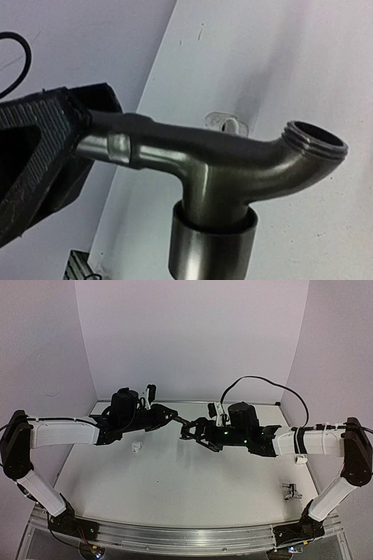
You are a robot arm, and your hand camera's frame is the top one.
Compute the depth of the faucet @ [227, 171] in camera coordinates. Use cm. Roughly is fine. 9 centimeters
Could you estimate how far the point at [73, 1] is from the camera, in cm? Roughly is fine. 58 centimeters
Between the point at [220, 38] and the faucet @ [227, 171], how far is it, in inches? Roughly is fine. 18 inches
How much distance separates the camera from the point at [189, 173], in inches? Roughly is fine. 4 inches
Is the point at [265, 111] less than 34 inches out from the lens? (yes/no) yes
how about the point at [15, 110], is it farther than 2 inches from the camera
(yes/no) yes
